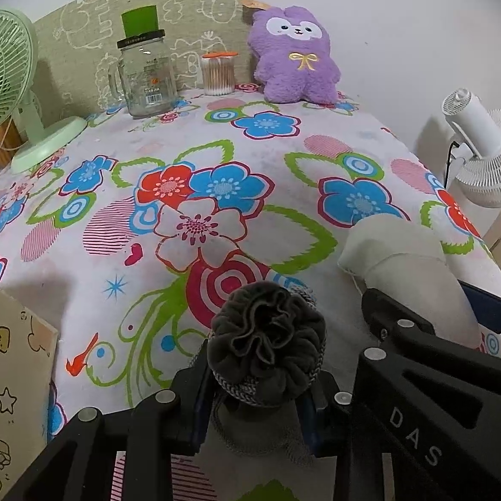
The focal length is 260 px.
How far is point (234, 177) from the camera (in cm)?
20.8
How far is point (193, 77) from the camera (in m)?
0.380
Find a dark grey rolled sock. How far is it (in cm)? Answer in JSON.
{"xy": [266, 345], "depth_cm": 7.3}
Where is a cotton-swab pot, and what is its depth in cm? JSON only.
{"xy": [218, 71], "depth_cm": 32.2}
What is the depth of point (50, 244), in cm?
17.6
